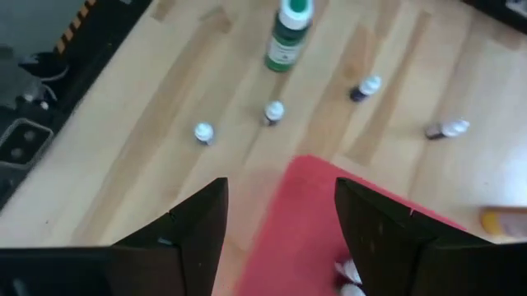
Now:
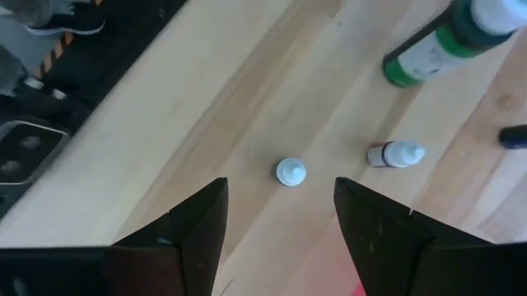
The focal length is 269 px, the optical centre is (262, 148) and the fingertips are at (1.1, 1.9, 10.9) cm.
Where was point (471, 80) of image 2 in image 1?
[324, 60]
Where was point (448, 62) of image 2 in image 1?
[286, 50]
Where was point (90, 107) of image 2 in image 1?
[66, 113]
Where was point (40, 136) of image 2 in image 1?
[35, 131]
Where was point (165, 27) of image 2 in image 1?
[115, 53]
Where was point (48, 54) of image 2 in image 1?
[35, 85]
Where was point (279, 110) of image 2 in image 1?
[198, 96]
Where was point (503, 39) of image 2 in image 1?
[303, 31]
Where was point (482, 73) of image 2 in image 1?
[332, 56]
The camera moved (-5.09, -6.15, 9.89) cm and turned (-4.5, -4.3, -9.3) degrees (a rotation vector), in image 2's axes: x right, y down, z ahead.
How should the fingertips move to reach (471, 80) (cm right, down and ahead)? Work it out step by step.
In image 1: (324, 60)
Lens distortion: small
Corrected for the turn = (324, 60) rotated by (4.5, 4.3, 9.3) degrees = (364, 47)
Parallax in x = 364 − 471 = -107 px
Pixels from centre = 364 − 262 = 102 px
Depth = (focal length × move right − pixels from centre × move ahead) ÷ parallax = (269 × (-5.09) − 102 × 9.89) ÷ (-107) = (-1369.21 − 1008.78) ÷ (-107) = -2377.99 ÷ (-107) = 22.2 cm
Right of the camera ≈ 17.5 cm
Down from the camera ≈ -5.7 cm
Offset = (right, down, depth) − fingertips = (17.5, -5.7, 22.2) − (1.1, 1.9, 10.9) = (16.4, -7.6, 11.3) cm
Between the fingers? no
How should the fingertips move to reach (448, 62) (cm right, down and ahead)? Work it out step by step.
In image 1: (286, 50)
Lens distortion: small
Corrected for the turn = (286, 50) rotated by (4.5, 4.3, 9.3) degrees = (326, 31)
Parallax in x = 326 − 448 = -122 px
Pixels from centre = 326 − 262 = 64 px
Depth = (focal length × move right − pixels from centre × move ahead) ÷ parallax = (269 × (-5.09) − 64 × 9.89) ÷ (-122) = (-1369.21 − 632.96) ÷ (-122) = -2002.17 ÷ (-122) = 16.4 cm
Right of the camera ≈ 11.5 cm
Down from the camera ≈ -5.3 cm
Offset = (right, down, depth) − fingertips = (11.5, -5.3, 16.4) − (1.1, 1.9, 10.9) = (10.4, -7.2, 5.5) cm
Between the fingers? no
